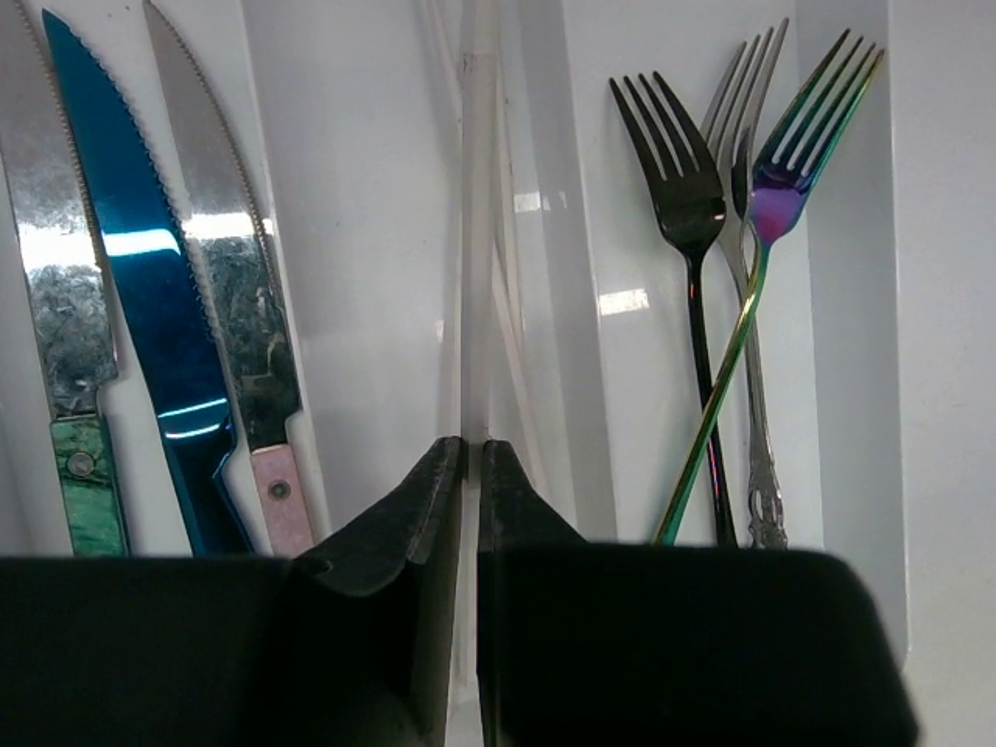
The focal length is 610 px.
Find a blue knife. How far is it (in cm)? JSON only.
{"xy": [143, 240], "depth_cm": 15.8}
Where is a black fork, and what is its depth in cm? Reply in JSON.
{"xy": [679, 167], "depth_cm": 18.6}
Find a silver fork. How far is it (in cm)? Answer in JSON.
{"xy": [735, 109], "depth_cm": 19.1}
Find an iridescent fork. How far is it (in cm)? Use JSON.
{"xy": [789, 164], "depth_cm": 19.1}
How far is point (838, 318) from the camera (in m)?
0.21
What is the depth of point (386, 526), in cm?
9.0
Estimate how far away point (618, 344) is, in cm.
19.9
